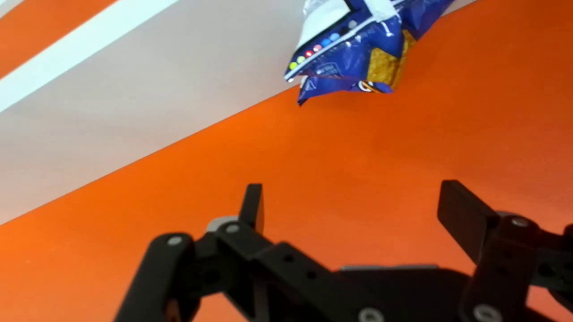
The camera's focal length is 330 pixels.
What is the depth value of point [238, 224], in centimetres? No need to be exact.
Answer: 12 centimetres
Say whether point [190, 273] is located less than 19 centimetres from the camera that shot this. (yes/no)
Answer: Yes
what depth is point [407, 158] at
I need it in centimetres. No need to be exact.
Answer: 30 centimetres
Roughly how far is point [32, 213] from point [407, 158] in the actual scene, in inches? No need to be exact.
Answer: 20 inches
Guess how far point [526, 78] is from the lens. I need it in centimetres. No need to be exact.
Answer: 28 centimetres
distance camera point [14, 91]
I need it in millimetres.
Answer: 246 millimetres
